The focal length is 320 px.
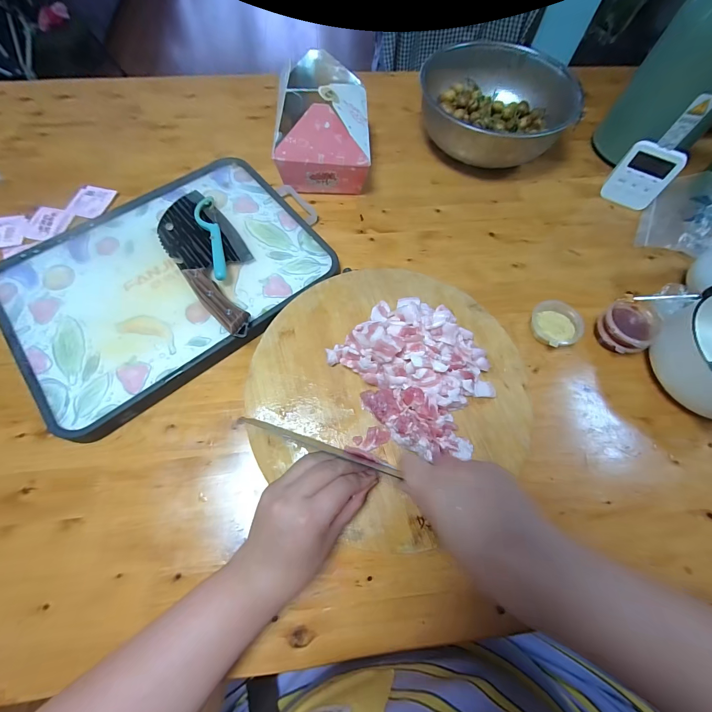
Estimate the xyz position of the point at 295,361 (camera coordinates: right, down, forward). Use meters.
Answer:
(-0.071, 0.006, 0.380)

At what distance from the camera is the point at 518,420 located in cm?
36.4

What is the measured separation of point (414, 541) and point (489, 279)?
0.352m

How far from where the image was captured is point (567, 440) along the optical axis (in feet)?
1.254

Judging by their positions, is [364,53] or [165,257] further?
[364,53]

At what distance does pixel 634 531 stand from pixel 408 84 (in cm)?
78.4

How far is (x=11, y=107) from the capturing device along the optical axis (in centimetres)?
58.0

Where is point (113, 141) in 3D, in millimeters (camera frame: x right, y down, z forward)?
(-426, -378, 567)

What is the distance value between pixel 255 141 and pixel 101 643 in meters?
0.696

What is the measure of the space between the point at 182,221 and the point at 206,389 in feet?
0.818

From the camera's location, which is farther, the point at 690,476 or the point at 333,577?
the point at 690,476

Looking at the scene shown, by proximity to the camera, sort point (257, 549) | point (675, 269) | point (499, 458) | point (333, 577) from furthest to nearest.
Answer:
point (675, 269)
point (499, 458)
point (333, 577)
point (257, 549)

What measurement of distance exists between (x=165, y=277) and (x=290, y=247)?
172mm

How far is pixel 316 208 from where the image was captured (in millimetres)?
502

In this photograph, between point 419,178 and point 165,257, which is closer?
point 165,257

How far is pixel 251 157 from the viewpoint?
0.550 m

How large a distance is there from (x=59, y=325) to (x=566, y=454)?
630 mm

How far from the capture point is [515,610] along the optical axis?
8.36 inches

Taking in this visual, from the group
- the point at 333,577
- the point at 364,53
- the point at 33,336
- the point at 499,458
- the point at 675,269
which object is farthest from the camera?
the point at 364,53

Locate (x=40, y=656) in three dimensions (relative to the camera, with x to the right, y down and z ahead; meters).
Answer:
(-0.283, 0.269, 0.289)

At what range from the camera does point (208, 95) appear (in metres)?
0.608

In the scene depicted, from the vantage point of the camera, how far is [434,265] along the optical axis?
1.537 feet

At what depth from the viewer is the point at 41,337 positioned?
38.9 cm
